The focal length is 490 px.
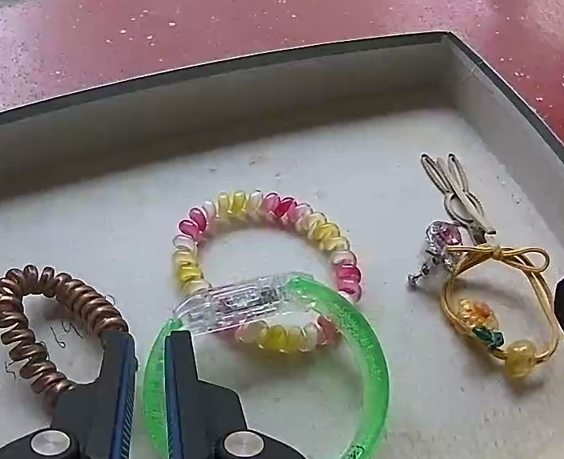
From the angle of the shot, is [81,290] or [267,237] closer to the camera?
[81,290]

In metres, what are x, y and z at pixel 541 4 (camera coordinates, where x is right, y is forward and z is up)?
(0.258, 0.385, 0.200)

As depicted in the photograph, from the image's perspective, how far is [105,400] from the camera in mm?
90

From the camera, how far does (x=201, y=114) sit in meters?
0.217

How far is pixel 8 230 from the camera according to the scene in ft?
0.599

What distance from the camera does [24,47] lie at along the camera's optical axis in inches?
10.57

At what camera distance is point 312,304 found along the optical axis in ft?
0.509

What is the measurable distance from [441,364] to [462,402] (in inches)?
0.64

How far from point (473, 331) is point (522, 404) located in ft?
0.117

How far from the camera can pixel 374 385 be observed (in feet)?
0.479

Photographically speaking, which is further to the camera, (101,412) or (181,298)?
(181,298)

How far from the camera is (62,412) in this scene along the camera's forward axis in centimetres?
8.6

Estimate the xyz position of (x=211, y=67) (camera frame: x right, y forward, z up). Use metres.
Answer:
(-0.029, 0.209, 0.071)

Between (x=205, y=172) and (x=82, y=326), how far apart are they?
3.38 inches

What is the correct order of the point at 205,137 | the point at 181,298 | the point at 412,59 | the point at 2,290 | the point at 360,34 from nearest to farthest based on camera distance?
the point at 2,290
the point at 181,298
the point at 205,137
the point at 412,59
the point at 360,34

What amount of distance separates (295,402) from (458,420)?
2.35 inches

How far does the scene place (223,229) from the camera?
19.3 cm
